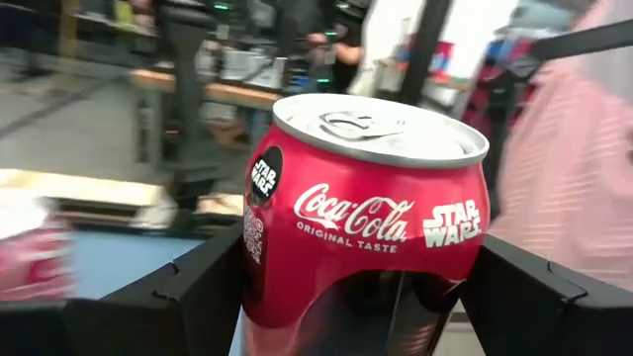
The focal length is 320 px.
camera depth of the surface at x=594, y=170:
177.0 centimeters
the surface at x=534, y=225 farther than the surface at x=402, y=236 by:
202.7 centimeters
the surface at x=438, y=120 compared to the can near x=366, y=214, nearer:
The can near x=366, y=214
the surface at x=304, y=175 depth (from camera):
7.1 centimeters
